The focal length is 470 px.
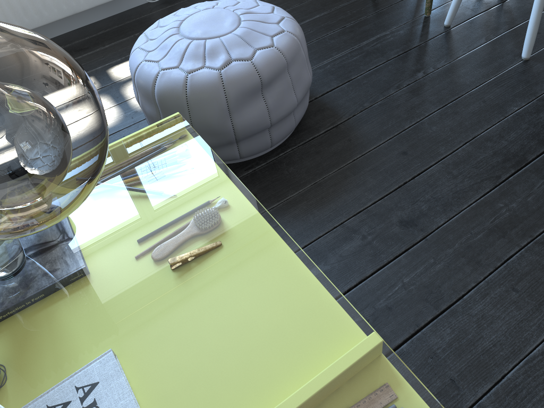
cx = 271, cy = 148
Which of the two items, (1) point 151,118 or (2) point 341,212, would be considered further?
(1) point 151,118

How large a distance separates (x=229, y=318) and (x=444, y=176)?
9.68m

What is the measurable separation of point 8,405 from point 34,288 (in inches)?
88.4

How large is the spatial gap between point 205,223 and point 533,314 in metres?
9.86

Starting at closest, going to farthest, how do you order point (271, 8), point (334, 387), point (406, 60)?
point (271, 8) < point (406, 60) < point (334, 387)

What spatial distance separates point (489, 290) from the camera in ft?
3.68

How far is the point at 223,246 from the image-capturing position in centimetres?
1054

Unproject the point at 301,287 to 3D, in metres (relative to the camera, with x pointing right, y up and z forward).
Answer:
(0.64, -3.01, 10.14)

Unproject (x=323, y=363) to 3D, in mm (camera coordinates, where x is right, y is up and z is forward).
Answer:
(1058, -4445, 9653)

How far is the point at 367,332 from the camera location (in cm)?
946

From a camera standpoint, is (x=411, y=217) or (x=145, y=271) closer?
(x=411, y=217)

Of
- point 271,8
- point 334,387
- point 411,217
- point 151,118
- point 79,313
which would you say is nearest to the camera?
point 411,217

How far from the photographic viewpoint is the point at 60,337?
998 cm

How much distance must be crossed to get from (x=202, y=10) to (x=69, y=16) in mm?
1210

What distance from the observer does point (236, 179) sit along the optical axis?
1050 cm

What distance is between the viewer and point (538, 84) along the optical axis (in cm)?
167

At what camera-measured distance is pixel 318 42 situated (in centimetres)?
208

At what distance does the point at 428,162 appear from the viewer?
4.79 feet

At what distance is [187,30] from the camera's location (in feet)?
4.85

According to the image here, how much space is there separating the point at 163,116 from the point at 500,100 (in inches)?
45.2

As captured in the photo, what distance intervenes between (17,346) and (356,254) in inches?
427

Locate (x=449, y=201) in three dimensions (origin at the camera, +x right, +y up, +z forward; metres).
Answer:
(0.51, -0.15, 1.34)

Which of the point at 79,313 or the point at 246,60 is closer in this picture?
the point at 246,60
